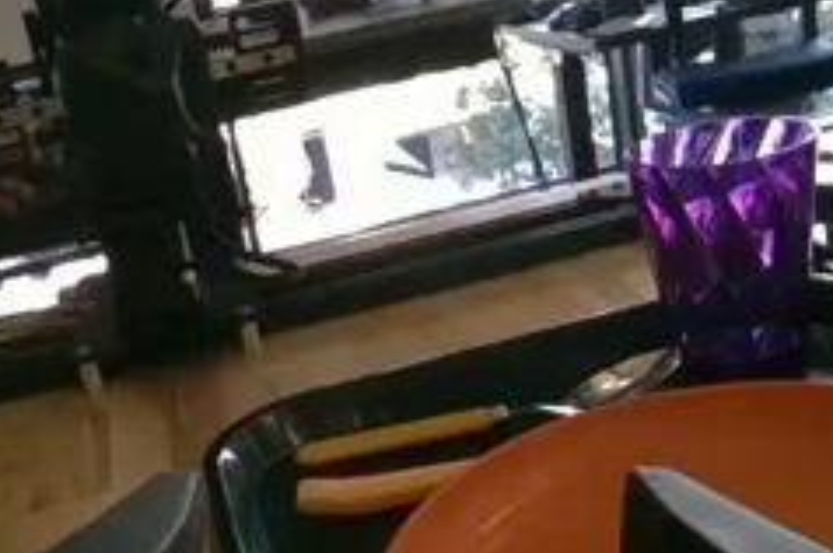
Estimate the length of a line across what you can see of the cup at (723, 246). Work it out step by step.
True size ≈ 7.8 cm
Edges: (649, 246), (810, 246)
Size in pixels = 810 − 649 = 161 px
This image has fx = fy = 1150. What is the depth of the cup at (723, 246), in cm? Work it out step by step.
Distance from the camera = focal length × true size ÷ size in pixels = 1150 × 7.8 ÷ 161 = 55.7 cm
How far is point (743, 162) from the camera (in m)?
0.55
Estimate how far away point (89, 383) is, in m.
0.74
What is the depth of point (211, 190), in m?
0.77
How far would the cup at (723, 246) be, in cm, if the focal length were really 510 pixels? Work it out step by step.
Distance from the camera = focal length × true size ÷ size in pixels = 510 × 7.8 ÷ 161 = 24.7 cm
